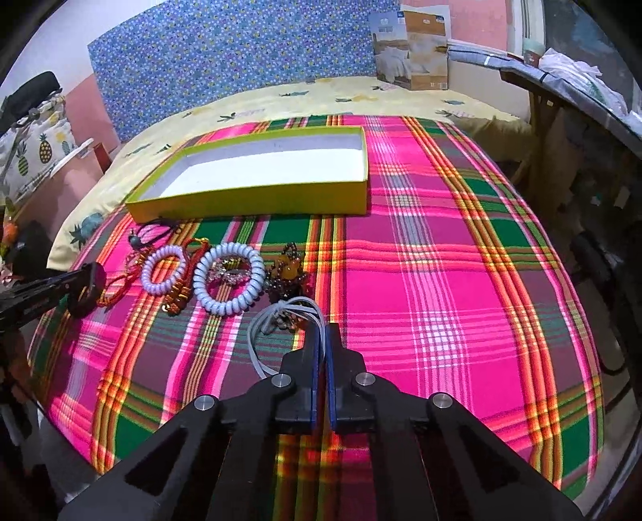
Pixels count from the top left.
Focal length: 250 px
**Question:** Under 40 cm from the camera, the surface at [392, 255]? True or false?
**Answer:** true

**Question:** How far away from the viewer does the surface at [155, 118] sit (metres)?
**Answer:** 1.030

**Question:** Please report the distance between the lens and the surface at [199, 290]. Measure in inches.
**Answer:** 6.1

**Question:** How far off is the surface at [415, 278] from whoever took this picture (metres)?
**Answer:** 0.160

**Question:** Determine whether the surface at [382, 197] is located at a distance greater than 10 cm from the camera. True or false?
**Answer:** true

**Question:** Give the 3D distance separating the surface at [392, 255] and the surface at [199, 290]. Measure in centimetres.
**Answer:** 14.0

